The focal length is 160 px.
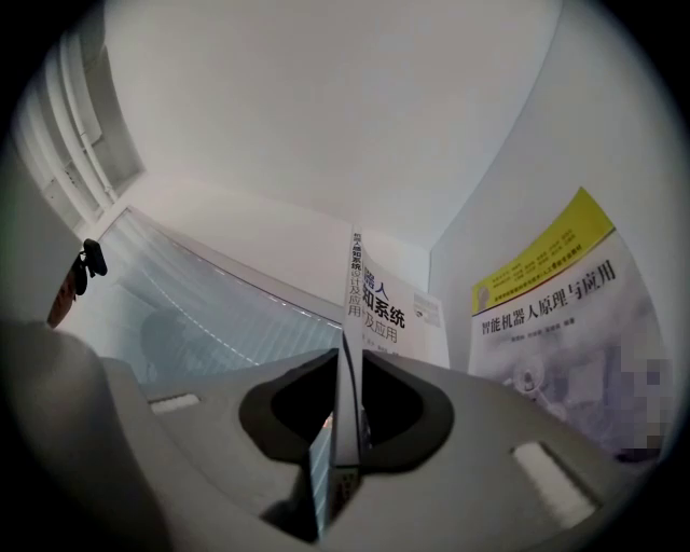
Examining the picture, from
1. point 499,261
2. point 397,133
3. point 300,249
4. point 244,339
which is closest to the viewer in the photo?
point 499,261

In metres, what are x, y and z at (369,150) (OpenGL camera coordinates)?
(0.047, 0.267, -0.301)

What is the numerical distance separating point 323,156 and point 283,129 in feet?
0.41

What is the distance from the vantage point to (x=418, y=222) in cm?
40.8

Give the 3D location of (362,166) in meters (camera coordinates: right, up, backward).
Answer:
(0.035, 0.248, -0.335)

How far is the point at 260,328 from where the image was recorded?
36.3 centimetres

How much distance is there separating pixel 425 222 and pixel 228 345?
0.59 metres

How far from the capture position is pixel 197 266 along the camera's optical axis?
1.328 feet

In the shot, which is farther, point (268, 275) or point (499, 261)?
point (268, 275)

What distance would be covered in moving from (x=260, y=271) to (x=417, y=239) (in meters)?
0.46

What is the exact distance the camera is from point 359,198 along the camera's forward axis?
1.350 ft

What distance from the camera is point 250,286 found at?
40.7 cm

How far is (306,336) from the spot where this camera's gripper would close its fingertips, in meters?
0.30

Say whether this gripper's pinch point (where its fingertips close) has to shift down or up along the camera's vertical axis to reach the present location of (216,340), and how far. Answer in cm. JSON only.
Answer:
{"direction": "down", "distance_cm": 11.2}

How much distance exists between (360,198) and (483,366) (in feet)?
1.40

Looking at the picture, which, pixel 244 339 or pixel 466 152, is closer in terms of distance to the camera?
pixel 466 152

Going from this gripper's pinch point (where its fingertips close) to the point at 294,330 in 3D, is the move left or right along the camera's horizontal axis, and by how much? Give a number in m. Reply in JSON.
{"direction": "left", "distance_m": 0.122}

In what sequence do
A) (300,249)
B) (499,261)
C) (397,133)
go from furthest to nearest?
(300,249)
(397,133)
(499,261)

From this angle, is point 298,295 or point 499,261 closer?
point 499,261

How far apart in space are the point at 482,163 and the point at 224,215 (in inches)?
29.40

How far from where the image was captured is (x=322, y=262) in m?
0.45

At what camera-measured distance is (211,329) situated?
1.099 feet

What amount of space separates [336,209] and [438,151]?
305mm

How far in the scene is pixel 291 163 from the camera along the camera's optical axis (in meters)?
0.37

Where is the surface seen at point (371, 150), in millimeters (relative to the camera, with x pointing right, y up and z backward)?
(51, 267, -301)

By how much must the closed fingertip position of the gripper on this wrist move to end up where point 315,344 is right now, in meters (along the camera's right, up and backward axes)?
(-0.070, -0.114, -0.259)

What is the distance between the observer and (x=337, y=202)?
17.40 inches
